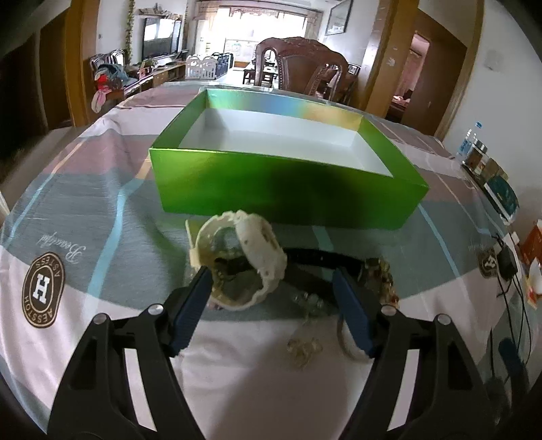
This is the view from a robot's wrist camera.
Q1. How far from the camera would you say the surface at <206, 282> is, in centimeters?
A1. I'd say 10.0 centimeters.

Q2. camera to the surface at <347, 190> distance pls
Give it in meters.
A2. 0.176 meters or so.

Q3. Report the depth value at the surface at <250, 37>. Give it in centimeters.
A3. Around 395.0 centimeters.

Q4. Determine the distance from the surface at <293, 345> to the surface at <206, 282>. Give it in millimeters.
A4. Just about 81 millimeters.

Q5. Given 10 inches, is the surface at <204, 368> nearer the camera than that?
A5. Yes

